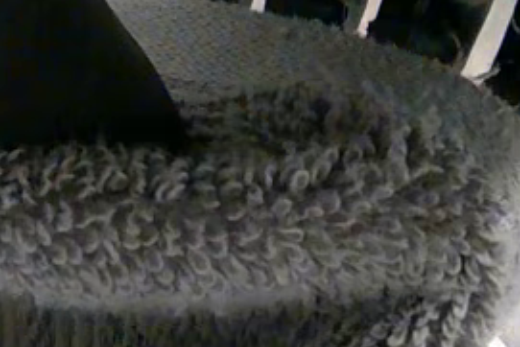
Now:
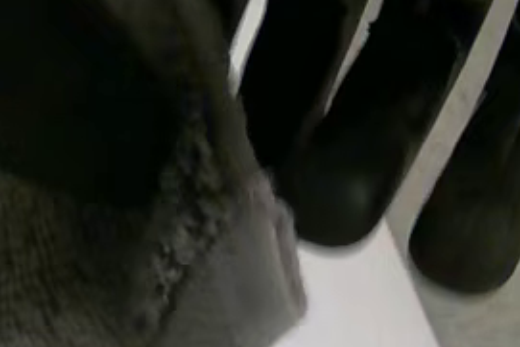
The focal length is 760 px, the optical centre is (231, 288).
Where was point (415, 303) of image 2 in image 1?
out of view
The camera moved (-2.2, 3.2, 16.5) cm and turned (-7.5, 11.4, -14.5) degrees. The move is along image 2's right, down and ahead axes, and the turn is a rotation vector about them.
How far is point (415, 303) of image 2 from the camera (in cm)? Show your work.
In image 1: out of view, so can't triangulate
Depth ≈ 55.6 cm
